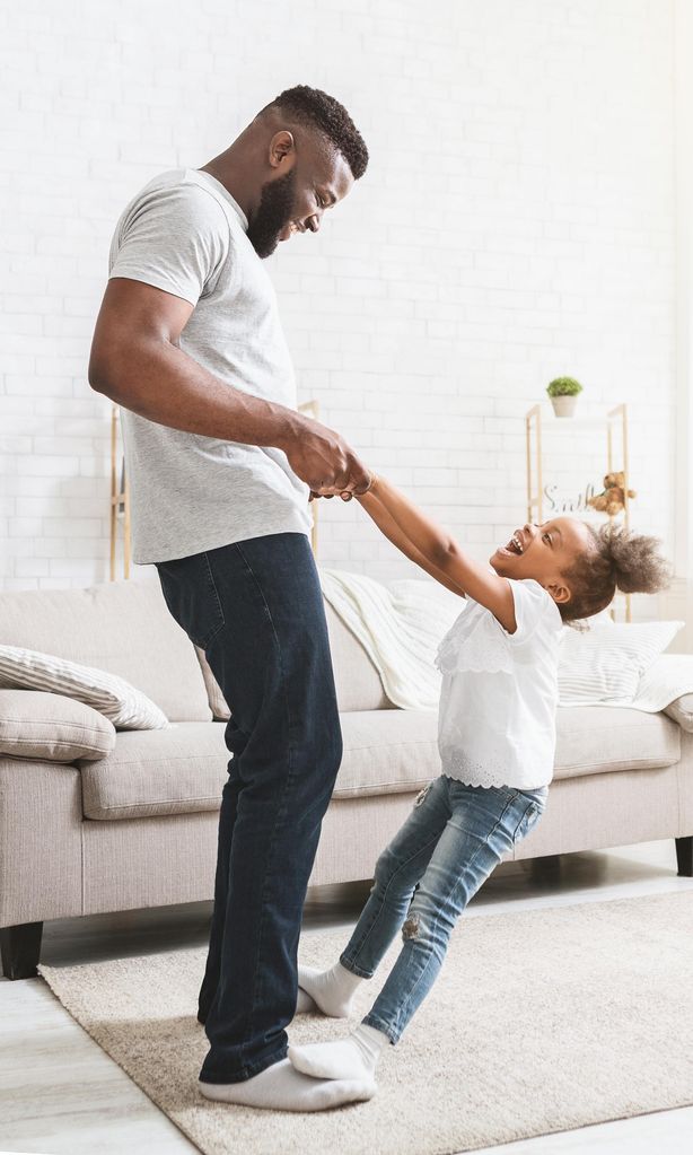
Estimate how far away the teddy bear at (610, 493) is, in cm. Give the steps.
Endpoints: (624, 472), (595, 512)
Actual span ≈ 18.4 cm
Span in pixels = √((624 − 595)² + (512 − 472)²) = 49 px
Focal length ≈ 1200 px
Distance from the camera = focal length × actual span ÷ span in pixels = 1200 × 18.4 ÷ 49 = 450.6 cm
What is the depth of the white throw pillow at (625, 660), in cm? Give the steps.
Endpoints: (562, 640), (674, 639)
Actual span ≈ 32.6 cm
Span in pixels = √((674 − 562)² + (640 − 639)²) = 112 px
Distance from the camera = focal length × actual span ÷ span in pixels = 1200 × 32.6 ÷ 112 = 349.3 cm
